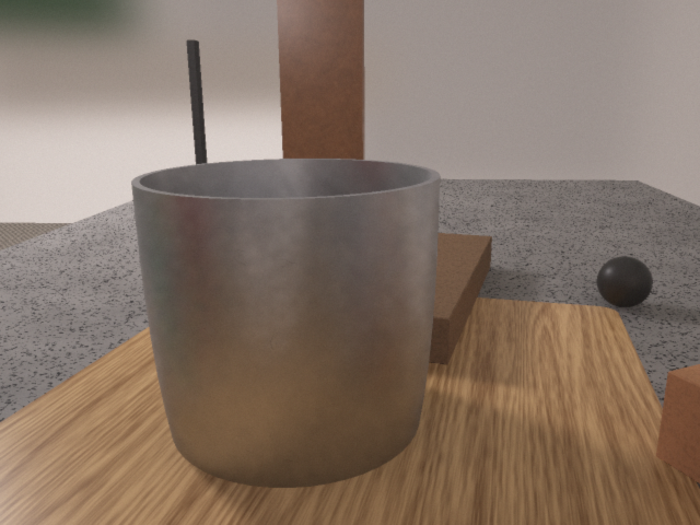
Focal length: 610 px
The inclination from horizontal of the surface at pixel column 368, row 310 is 89°.
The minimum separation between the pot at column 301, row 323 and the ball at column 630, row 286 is 21.8 centimetres.
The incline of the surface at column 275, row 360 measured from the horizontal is 88°.
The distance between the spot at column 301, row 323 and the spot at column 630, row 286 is 34.0 centimetres.
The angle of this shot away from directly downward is 74°.
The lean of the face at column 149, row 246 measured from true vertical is 1°.
